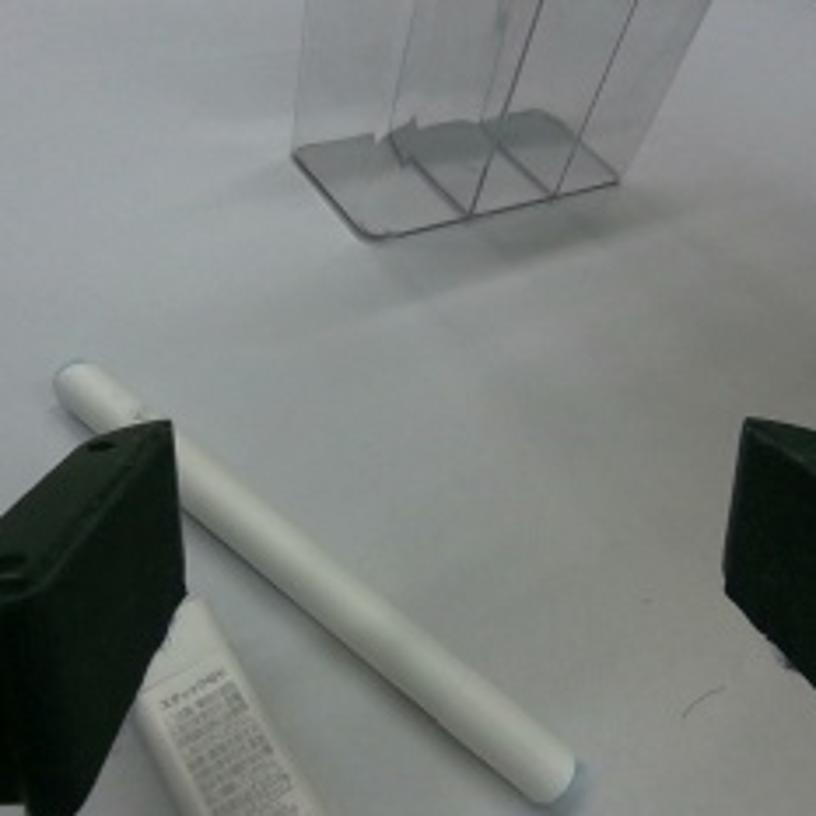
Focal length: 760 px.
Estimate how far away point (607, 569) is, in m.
0.187
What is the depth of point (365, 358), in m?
0.218
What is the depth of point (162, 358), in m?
0.203
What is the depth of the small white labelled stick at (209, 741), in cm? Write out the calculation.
True span ≈ 1.8 cm
Edges: (159, 770), (262, 711)
Span in pixels = √((262 - 159)² + (770 - 711)²) = 119 px
Depth = focal length · true span / span in pixels = 760 · 1.8 / 119 = 11.5 cm
